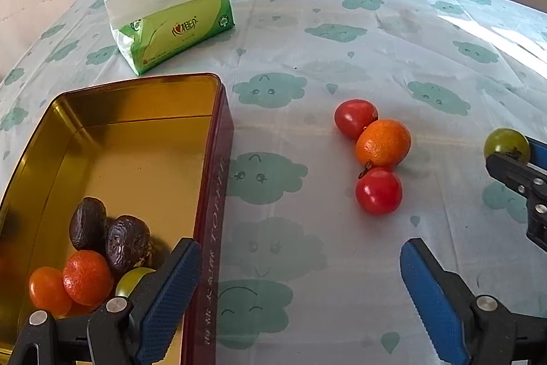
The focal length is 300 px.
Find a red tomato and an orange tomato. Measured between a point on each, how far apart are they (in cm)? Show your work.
Red tomato: at (353, 116), depth ≈ 22.4 cm
Orange tomato: at (383, 143), depth ≈ 19.8 cm
Difference across the image ≈ 2.7 cm
Depth difference = 22.4 − 19.8 = 2.6 cm
Straight-line distance = √(difference across the image² + depth difference²) = √(2.7² + 2.6²) = 3.7 cm
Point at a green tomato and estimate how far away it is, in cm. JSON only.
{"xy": [503, 140], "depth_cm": 17.6}
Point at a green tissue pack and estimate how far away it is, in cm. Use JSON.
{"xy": [165, 14], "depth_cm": 27.3}
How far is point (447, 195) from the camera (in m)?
0.210
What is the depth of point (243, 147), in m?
0.235
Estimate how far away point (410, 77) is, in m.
0.289
